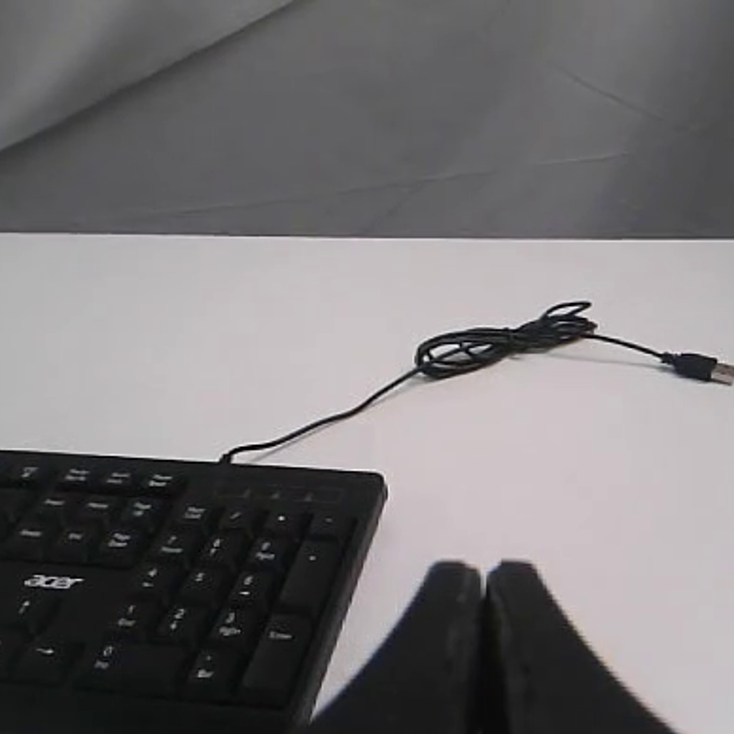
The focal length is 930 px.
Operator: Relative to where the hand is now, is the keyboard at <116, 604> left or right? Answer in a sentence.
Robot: In this image, the keyboard at <116, 604> sits on the gripper's left.
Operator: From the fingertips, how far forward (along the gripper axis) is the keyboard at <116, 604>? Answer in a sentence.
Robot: Ignoring sideways offset, the keyboard at <116, 604> is ahead of the fingertips along the gripper's pointing direction by 20.5 centimetres.
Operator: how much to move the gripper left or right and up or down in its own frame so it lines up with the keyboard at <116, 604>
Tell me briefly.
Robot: The gripper should go 13.1 centimetres left and 11.4 centimetres down.
